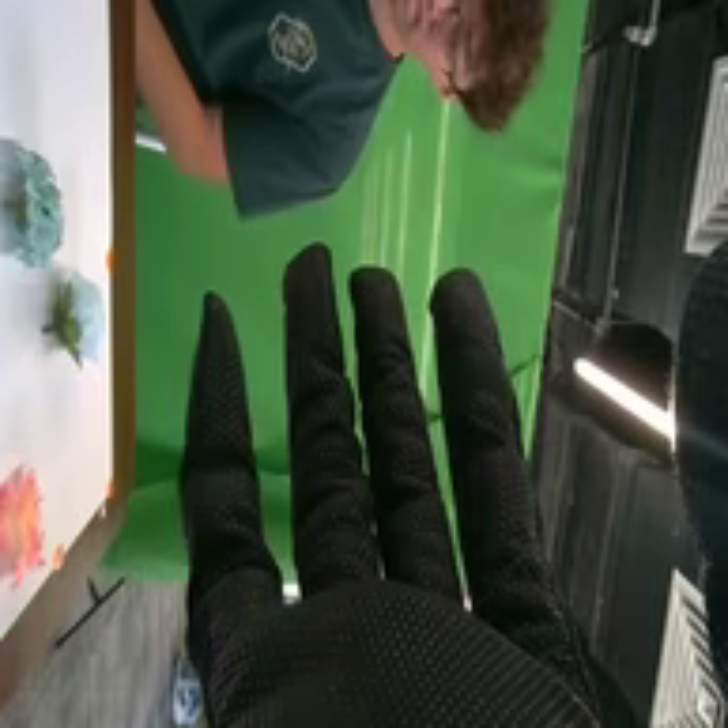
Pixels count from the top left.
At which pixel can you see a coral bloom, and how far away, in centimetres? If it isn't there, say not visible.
(x=16, y=526), 30 cm

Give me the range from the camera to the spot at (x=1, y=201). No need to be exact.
It's about 29 cm away.

